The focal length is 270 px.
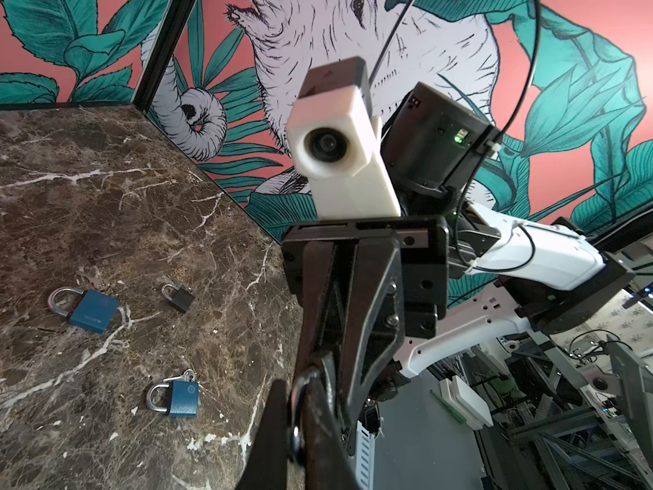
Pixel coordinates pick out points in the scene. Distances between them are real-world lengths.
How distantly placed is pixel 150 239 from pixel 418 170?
0.44 meters

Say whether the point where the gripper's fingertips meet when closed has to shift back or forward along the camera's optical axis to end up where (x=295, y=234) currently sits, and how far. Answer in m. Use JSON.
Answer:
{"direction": "forward", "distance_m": 0.083}

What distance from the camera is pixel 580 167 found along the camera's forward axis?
2.052 feet

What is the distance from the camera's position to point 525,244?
319 millimetres

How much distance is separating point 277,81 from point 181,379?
0.60 m

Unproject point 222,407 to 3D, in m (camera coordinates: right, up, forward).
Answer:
(-0.148, -0.213, 0.378)

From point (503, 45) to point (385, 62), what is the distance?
0.21m

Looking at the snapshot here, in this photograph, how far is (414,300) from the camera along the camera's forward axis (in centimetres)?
17.6

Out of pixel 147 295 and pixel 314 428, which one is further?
pixel 147 295

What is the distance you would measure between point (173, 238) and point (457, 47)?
2.112 feet

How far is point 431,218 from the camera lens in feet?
0.55

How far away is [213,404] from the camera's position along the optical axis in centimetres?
37.1

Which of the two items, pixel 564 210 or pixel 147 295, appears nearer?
pixel 147 295

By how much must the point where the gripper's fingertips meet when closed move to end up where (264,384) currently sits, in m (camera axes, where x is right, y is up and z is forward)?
(-0.092, -0.165, 0.354)

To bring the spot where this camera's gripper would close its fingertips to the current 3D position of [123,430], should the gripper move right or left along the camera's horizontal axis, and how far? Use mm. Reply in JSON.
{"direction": "left", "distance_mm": 212}

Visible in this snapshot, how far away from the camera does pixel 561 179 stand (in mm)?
639

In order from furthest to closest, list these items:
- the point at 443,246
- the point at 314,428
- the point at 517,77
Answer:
the point at 517,77 > the point at 443,246 > the point at 314,428

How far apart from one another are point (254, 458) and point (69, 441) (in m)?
0.33

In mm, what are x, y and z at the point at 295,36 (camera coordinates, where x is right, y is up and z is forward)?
(-70, 426, 583)

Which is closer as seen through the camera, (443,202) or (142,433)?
(443,202)

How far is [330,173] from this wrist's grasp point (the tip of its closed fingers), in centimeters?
9.0

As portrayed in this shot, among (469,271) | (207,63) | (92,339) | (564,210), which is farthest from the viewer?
(564,210)

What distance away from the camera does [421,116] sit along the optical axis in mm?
203

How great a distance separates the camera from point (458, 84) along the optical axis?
1.912 ft

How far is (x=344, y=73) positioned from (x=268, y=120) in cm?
60.3

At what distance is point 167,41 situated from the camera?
0.60 metres

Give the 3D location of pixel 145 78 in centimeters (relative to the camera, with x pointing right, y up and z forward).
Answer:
(-46.2, 39.5, 63.6)
